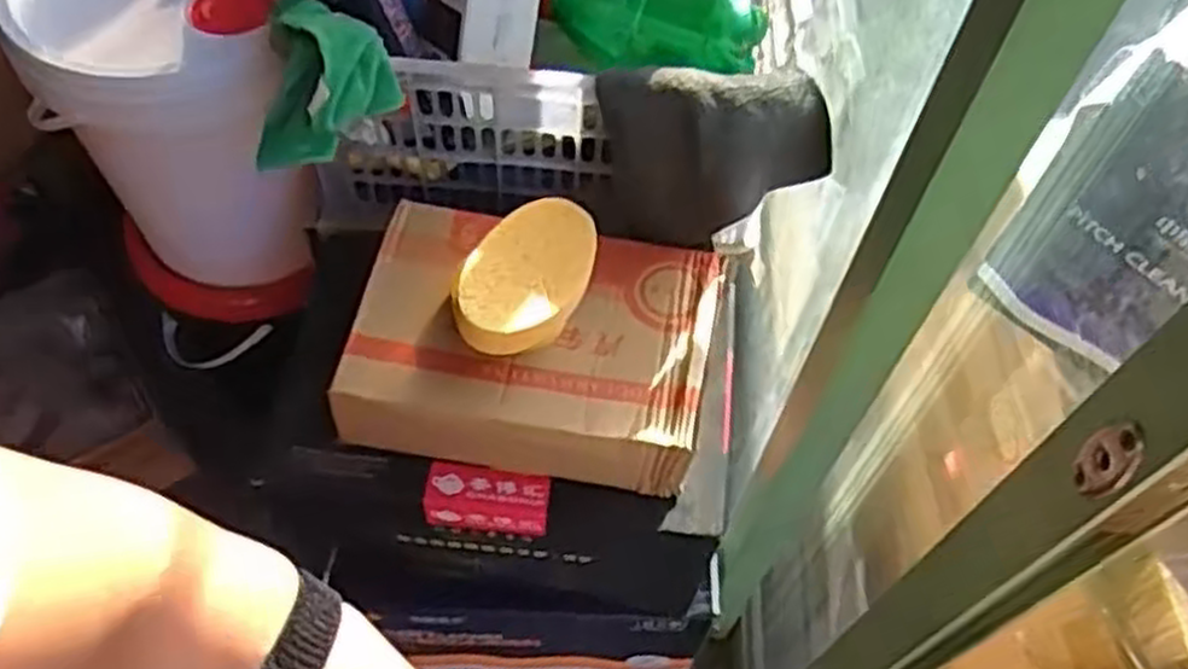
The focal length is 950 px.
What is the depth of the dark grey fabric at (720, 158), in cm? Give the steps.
Endpoints: (612, 156), (831, 156)
Actual size ~ 18.4 cm
Size in the image = 831 - 612 = 219 px
Depth = focal length * actual size / size in the image = 950 * 18.4 / 219 = 79.8 cm
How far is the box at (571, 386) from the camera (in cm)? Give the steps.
Endpoints: (354, 318), (705, 377)
Actual size ~ 30.5 cm
Size in the image = sqrt((705 - 354)**2 + (377 - 318)**2) = 356 px
Depth = focal length * actual size / size in the image = 950 * 30.5 / 356 = 81.4 cm
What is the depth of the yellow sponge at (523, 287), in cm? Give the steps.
Endpoints: (525, 203), (525, 352)
Actual size ~ 12.1 cm
Size in the image = 352 - 203 = 149 px
Depth = focal length * actual size / size in the image = 950 * 12.1 / 149 = 77.1 cm
